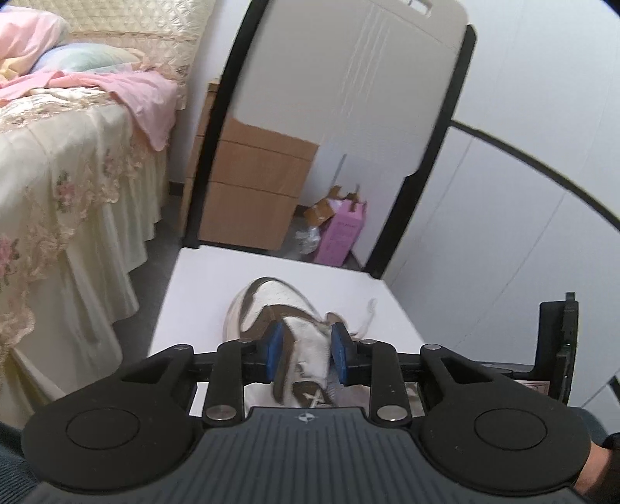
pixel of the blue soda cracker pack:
Not in this picture
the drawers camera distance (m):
0.950
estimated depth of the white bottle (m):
No white bottle in this image
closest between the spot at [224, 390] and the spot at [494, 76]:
spot at [224, 390]
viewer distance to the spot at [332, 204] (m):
1.179
